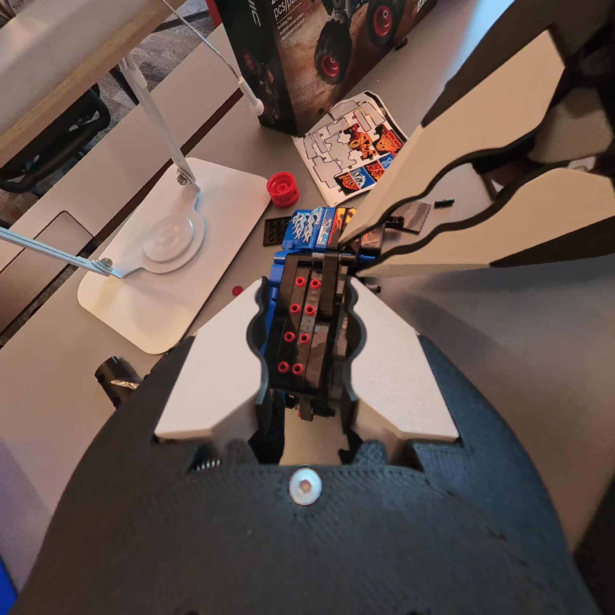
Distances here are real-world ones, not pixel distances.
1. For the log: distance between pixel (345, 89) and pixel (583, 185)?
31.8 cm
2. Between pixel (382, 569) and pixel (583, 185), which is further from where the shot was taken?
pixel (583, 185)
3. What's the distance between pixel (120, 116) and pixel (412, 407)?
256.8 cm
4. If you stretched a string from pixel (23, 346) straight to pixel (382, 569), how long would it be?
43.0 cm
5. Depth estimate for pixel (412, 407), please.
6.8 cm
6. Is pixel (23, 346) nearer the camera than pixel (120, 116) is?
yes
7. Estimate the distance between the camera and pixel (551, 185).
9.6 cm
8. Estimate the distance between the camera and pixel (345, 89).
31.4 cm
